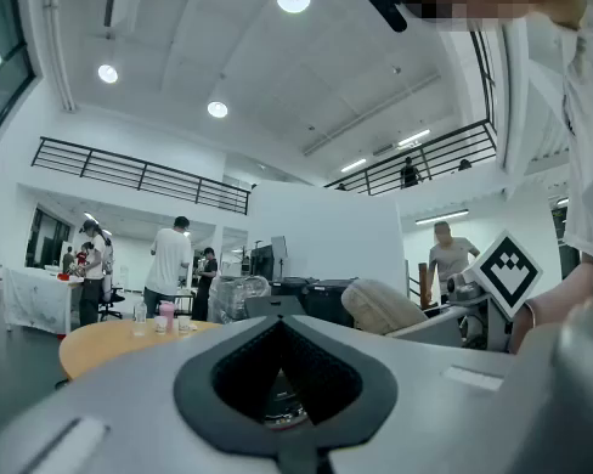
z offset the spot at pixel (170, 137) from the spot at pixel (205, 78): 0.5 metres
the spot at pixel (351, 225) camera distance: 2.6 metres
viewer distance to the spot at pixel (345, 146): 6.7 metres
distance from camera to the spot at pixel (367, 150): 6.9 metres
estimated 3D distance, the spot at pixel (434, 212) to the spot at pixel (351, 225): 3.0 metres
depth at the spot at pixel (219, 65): 3.3 metres
